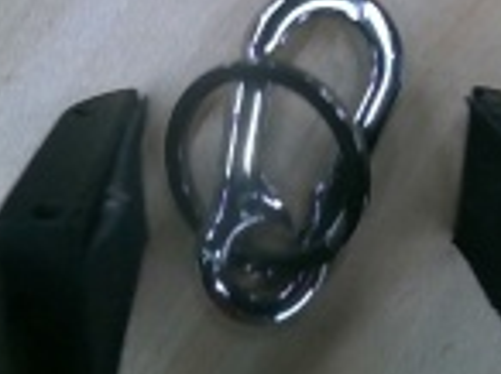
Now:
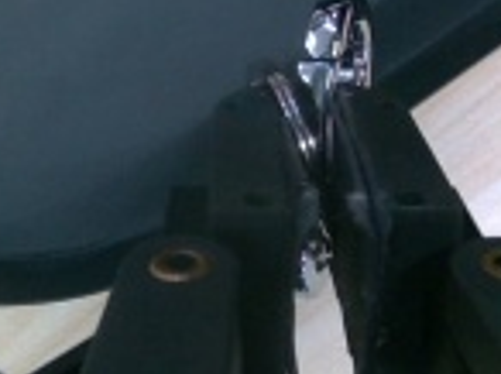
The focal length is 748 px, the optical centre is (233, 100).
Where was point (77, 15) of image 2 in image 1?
out of view
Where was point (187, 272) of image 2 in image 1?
on the gripper
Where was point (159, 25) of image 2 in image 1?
out of view
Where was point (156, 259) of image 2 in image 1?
on the gripper
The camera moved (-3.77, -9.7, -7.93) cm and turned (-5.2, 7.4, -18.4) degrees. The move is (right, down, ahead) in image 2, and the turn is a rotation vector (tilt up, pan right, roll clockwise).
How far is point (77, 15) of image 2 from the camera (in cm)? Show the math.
Same point in image 1: out of view, so can't triangulate
Estimated depth ≈ 17.1 cm
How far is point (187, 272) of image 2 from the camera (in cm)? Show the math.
Same point in image 1: it moves with the camera, so can't triangulate
Estimated depth ≈ 7.2 cm
